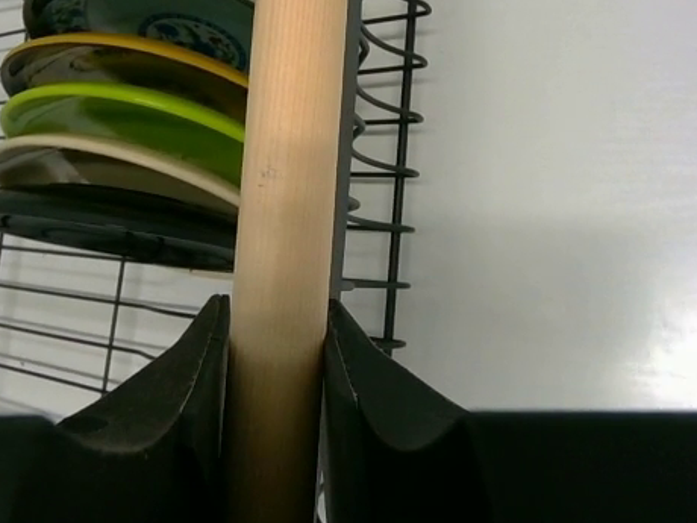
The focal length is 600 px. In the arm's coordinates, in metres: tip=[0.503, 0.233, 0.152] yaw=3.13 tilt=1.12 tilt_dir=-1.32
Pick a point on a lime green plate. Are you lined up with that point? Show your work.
Lime green plate: at (171, 125)
Spot straight below the gripper: (439, 324)
Error right in the picture ≈ -0.064 m
Error up in the picture ≈ 0.072 m
Picture right, in the arm's axes = (cos(yaw), sin(yaw)) = (cos(3.13), sin(3.13)) = (-1.000, 0.012)
Picture up, in the arm's axes = (-sin(yaw), cos(yaw)) = (-0.012, -1.000)
Move = error right × picture right + error up × picture up = -0.064 × (-1.000, 0.012) + 0.072 × (-0.012, -1.000) = (0.063, -0.073) m
Target = tip + move = (0.503, 0.233) + (0.063, -0.073) = (0.566, 0.160) m
Length of the move = √(0.063² + (-0.073)²) = 0.096 m
Lined up (within 0.02 m)? 0.096 ≥ 0.02, so no
